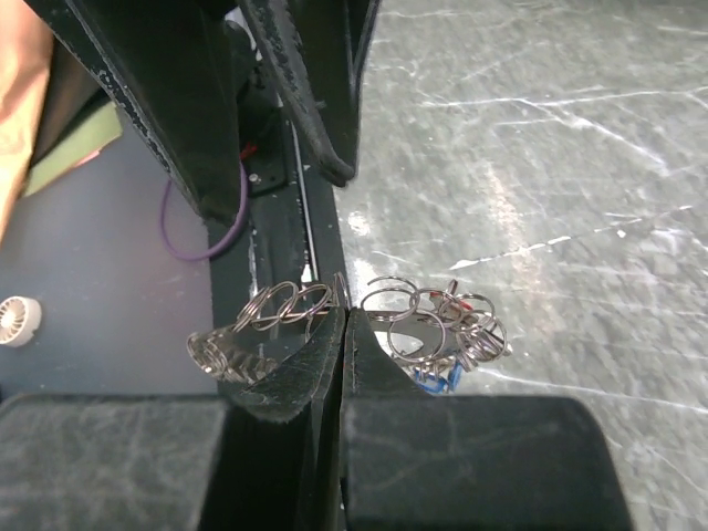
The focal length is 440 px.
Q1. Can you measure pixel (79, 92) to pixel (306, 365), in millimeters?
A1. Approximately 756 mm

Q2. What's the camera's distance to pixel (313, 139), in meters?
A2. Approximately 0.094 m

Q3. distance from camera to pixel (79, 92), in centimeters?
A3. Approximately 65.5 cm

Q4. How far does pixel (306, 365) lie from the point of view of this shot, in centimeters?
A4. Approximately 9.3 cm

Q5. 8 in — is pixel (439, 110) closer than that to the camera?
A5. No

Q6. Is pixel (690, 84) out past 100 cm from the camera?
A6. No

